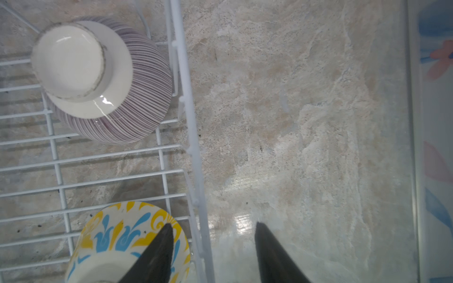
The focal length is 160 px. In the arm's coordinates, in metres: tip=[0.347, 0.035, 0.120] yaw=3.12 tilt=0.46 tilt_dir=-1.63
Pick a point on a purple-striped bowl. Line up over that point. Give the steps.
Purple-striped bowl: at (117, 111)
Spot straight below the gripper: (210, 183)
Error right in the picture ~ -0.077 m
Error up in the picture ~ 0.073 m
Picture right, in the arm's axes = (cos(yaw), sin(yaw)) = (cos(3.12), sin(3.12)) = (-1.000, 0.022)
Picture up, in the arm's axes = (-sin(yaw), cos(yaw)) = (-0.022, -1.000)
Move = error right * picture right + error up * picture up = -0.077 * (-1.000, 0.022) + 0.073 * (-0.022, -1.000) = (0.075, -0.075) m
New position = tip + move = (0.347, 0.035) + (0.075, -0.075) = (0.422, -0.040) m
Distance to move = sqrt(0.075**2 + (-0.075)**2) = 0.106 m
Lined up to begin with (within 0.02 m)? 0.106 >= 0.02, so no
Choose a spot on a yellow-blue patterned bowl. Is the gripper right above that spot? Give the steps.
Yellow-blue patterned bowl: at (118, 233)
Spot straight below the gripper: (210, 183)
Error right in the picture ~ -0.082 m
Error up in the picture ~ -0.027 m
Picture right, in the arm's axes = (cos(yaw), sin(yaw)) = (cos(3.12), sin(3.12)) = (-1.000, 0.022)
Picture up, in the arm's axes = (-sin(yaw), cos(yaw)) = (-0.022, -1.000)
Move = error right * picture right + error up * picture up = -0.082 * (-1.000, 0.022) + (-0.027) * (-0.022, -1.000) = (0.083, 0.025) m
New position = tip + move = (0.347, 0.035) + (0.083, 0.025) = (0.430, 0.060) m
Distance to move = sqrt(0.083**2 + 0.025**2) = 0.087 m
Lined up (within 0.02 m)? 0.087 >= 0.02, so no
